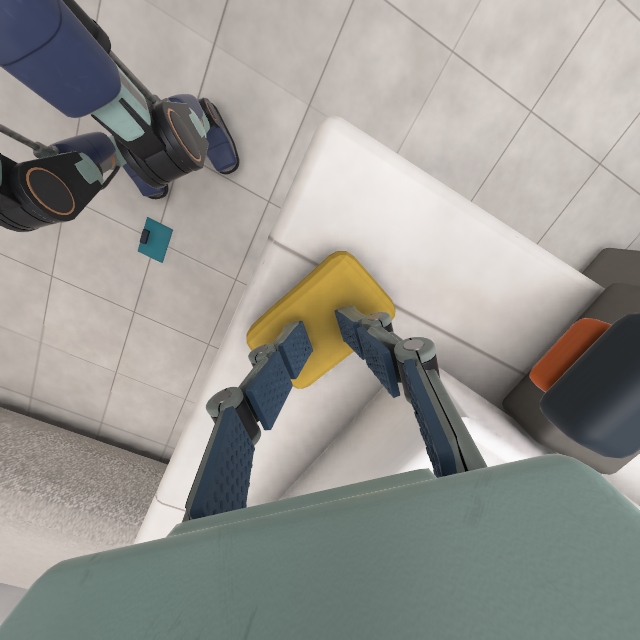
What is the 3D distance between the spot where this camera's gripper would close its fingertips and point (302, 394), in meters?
0.086

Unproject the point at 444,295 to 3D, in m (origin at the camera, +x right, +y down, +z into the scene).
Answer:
(0.096, -0.019, 0.205)

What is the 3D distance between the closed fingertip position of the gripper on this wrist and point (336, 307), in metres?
0.026

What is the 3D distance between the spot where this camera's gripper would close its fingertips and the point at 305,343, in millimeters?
14

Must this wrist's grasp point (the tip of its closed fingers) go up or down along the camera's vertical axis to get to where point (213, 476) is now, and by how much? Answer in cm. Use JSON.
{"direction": "down", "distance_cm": 3.3}

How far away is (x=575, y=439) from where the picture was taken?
101mm

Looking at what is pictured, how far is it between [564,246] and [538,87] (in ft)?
1.674

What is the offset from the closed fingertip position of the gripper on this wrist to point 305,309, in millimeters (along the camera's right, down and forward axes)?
(-11, -20, 9)

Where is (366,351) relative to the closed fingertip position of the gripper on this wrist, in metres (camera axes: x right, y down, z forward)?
(0.022, 0.003, -0.033)

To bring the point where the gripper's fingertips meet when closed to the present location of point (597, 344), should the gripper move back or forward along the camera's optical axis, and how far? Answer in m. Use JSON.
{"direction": "back", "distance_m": 0.064}

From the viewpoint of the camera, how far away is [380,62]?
0.766 metres

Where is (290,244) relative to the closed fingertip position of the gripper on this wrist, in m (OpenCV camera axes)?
(-0.023, -0.067, 0.021)

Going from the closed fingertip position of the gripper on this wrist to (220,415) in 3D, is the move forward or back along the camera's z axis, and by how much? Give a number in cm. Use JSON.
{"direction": "back", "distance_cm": 6.3}

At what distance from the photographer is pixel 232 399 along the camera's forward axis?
0.370 feet

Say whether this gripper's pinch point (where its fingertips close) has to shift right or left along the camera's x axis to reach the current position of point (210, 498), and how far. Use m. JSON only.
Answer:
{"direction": "left", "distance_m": 0.032}

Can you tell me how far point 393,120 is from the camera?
816 millimetres

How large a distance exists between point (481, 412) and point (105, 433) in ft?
5.233

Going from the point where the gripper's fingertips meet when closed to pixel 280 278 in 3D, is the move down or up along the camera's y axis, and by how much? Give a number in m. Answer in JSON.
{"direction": "up", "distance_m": 0.044}

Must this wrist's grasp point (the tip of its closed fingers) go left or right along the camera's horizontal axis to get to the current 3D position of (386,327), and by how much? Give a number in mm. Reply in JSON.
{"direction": "right", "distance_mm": 34}

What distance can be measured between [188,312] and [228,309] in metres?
0.156
